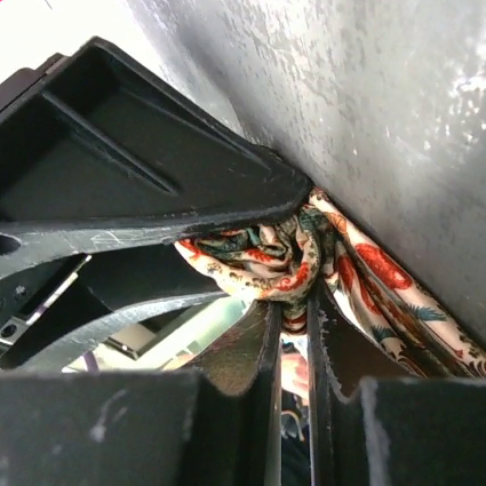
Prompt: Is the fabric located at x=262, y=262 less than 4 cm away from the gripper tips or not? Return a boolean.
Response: true

